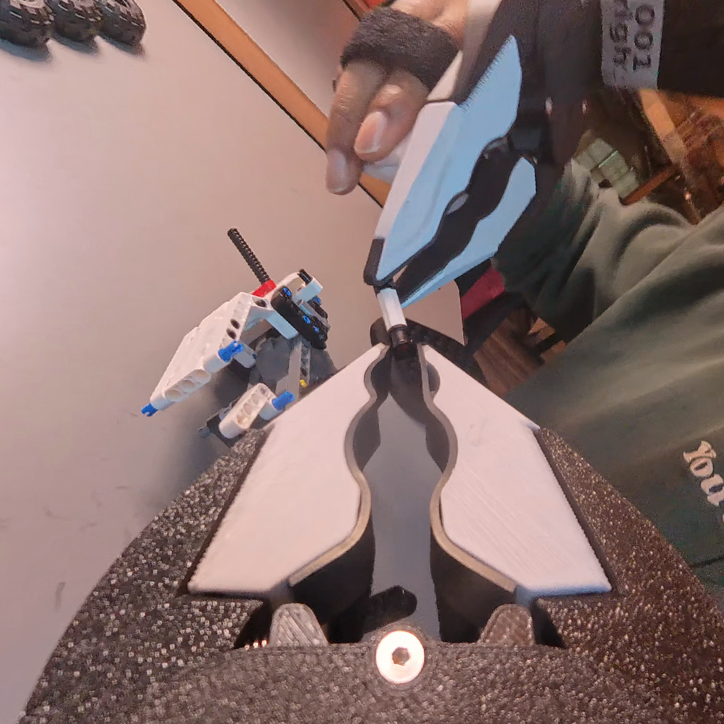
the camera and the spot at pixel (42, 73) more than 630 millimeters apart? Yes or no? Answer: no
Depth-wise, the spot at pixel (447, 388) or the spot at pixel (150, 178): which comes first? Tell me briefly. Answer: Should be the spot at pixel (447, 388).
Which of these two is further from the camera: the spot at pixel (526, 341), the spot at pixel (261, 540)? Tell me briefly. Answer: Looks like the spot at pixel (526, 341).
how far away is the spot at pixel (296, 75) from the camera in this shot
(Unit: millimetres) Tell me briefly. Answer: 605 millimeters, roughly.
does the spot at pixel (220, 363) exceed 72 millimeters in distance from the camera
Yes or no? Answer: yes
How far is the spot at pixel (447, 388) away from the spot at pixel (296, 75) in millimetres? Tell me briefly. Answer: I get 636 millimeters.
